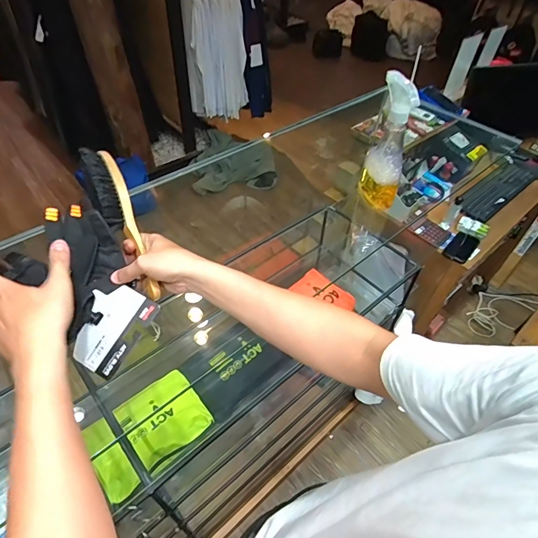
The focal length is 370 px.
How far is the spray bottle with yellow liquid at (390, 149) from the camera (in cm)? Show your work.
Edge pixels: (405, 76), (371, 207)
Physical span parallel to the image plane: about 24.0 cm
Apparent span = sqrt((405 - 371)^2 + (207 - 76)^2) = 135 px
Distance from the camera = focal length * physical span / apparent span = 370 * 24.0 / 135 = 65.8 cm
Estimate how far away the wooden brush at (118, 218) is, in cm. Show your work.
Edge pixels: (88, 148), (157, 300)
Physical span parallel to the image plane: about 23.5 cm
Apparent span = sqrt((157 - 88)^2 + (300 - 148)^2) = 167 px
Distance from the camera = focal length * physical span / apparent span = 370 * 23.5 / 167 = 52.1 cm
